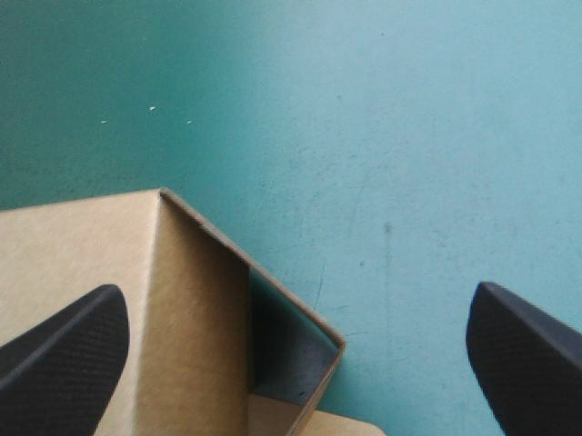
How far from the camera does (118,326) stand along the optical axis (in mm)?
116

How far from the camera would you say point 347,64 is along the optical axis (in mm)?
457

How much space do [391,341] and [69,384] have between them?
0.285 meters

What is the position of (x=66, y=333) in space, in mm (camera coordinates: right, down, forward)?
(-46, 28, 93)

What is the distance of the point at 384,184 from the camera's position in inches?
15.61

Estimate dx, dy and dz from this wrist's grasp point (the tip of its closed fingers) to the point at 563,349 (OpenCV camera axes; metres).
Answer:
(0.050, -0.003, -0.037)

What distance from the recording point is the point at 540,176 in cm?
38.0

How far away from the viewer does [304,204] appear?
39.8 centimetres

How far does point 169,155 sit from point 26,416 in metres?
0.374

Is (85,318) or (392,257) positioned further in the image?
(392,257)

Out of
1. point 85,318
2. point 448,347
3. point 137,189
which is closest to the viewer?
point 85,318

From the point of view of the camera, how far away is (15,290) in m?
0.217

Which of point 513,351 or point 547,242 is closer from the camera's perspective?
point 513,351

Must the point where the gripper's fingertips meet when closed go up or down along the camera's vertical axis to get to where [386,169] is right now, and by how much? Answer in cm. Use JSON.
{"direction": "up", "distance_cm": 5.7}

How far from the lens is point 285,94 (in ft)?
1.483

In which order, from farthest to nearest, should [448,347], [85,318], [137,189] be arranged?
1. [137,189]
2. [448,347]
3. [85,318]

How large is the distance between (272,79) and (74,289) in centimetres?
31.1

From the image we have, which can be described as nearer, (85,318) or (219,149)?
(85,318)

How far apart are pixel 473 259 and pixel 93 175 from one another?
1.159 ft

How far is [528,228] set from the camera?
36.3cm

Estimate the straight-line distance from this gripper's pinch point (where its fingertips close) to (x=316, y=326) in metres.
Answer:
0.240

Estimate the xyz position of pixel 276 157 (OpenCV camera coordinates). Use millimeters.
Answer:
(-12, -37, 422)

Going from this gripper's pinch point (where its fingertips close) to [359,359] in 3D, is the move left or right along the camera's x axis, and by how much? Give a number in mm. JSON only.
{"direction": "right", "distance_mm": 51}

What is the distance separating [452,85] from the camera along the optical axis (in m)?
0.430

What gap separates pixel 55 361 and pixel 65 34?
54.0cm

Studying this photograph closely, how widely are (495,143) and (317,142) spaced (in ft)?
0.513

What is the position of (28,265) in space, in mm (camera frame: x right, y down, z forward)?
(-128, 34, 222)
